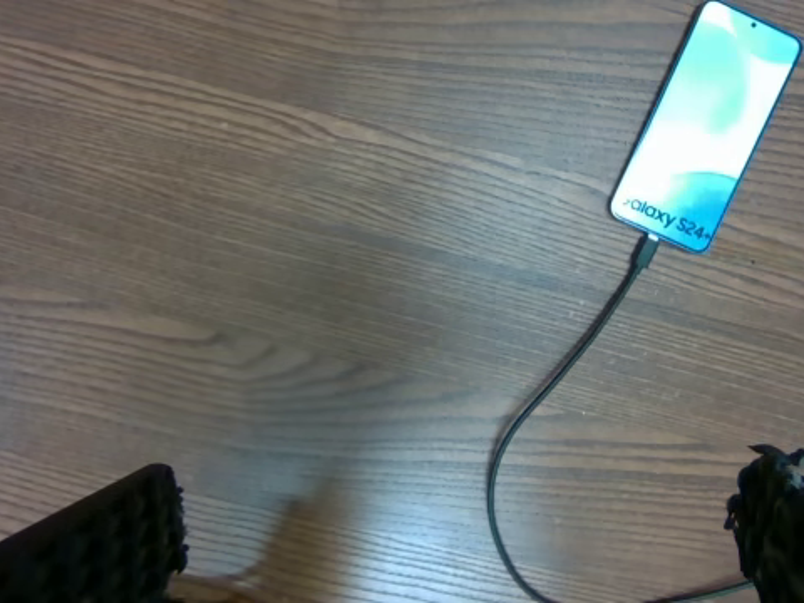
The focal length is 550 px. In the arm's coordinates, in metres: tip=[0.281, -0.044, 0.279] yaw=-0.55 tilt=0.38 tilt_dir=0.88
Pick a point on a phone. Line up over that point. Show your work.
Phone: at (737, 57)
Spot straight below the gripper: (420, 316)
Error right in the image ~ 0.211 m
Error up in the image ~ 0.176 m
Image right, in the arm's axes = (cos(yaw), sin(yaw)) = (cos(-0.55), sin(-0.55)) = (0.853, -0.523)
Image up, in the arm's axes = (-sin(yaw), cos(yaw)) = (0.523, 0.853)
Move = error right * image right + error up * image up = 0.211 * (0.853, -0.523) + 0.176 * (0.523, 0.853) = (0.272, 0.040) m
New position = tip + move = (0.281, -0.044) + (0.272, 0.040) = (0.553, -0.004) m
Length of the move = sqrt(0.272**2 + 0.040**2) = 0.275 m
Lined up to begin with (within 0.02 m)? 0.275 >= 0.02, so no
